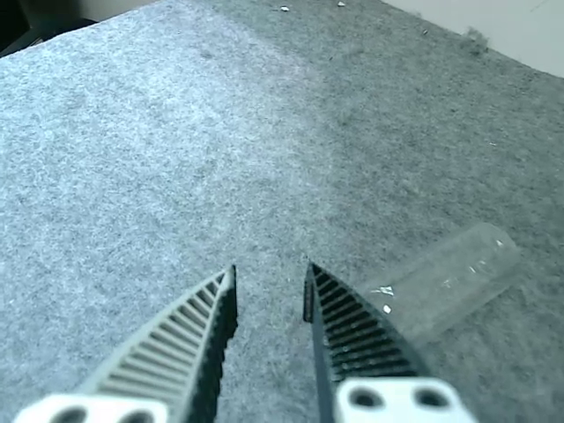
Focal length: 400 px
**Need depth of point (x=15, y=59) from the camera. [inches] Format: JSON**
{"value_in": 14.4}

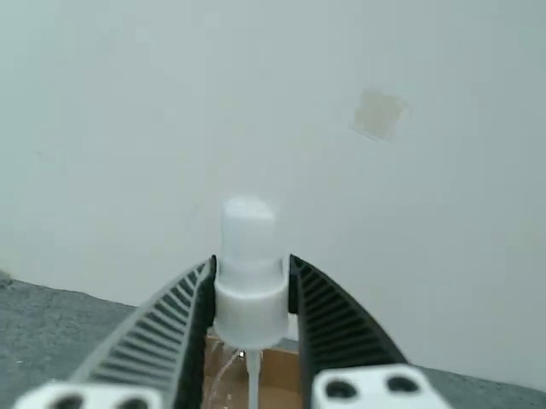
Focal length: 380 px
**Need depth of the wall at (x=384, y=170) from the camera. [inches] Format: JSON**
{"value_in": 21.6}

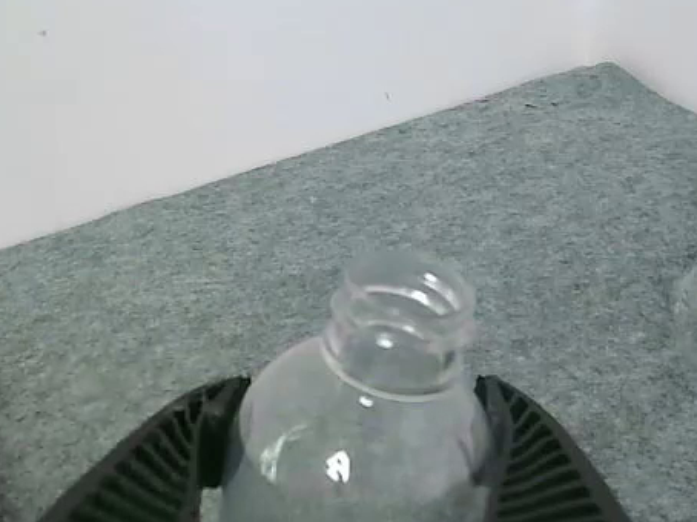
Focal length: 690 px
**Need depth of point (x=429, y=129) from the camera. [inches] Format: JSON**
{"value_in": 21.6}

